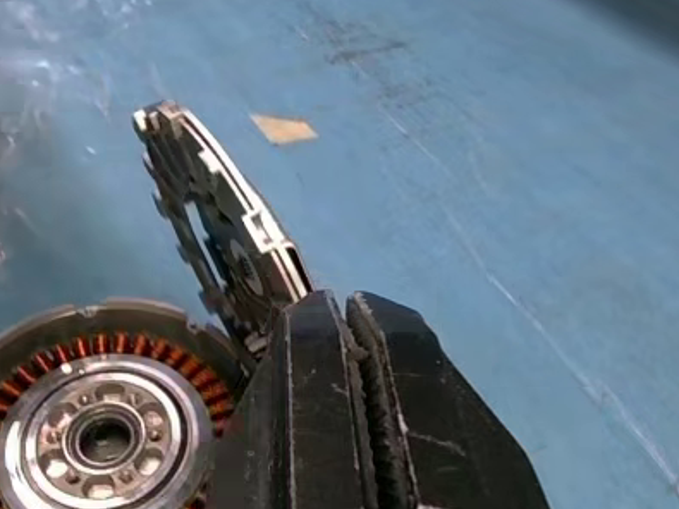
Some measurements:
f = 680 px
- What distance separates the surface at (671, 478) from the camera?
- approximately 24.4 cm
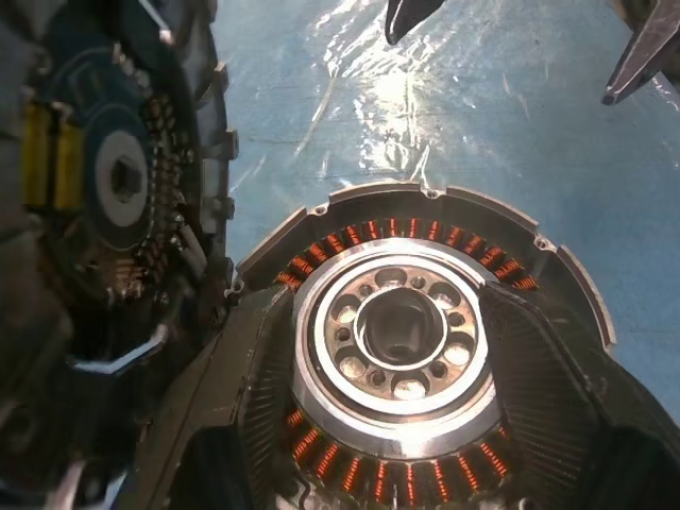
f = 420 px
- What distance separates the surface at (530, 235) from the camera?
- approximately 10.8 cm
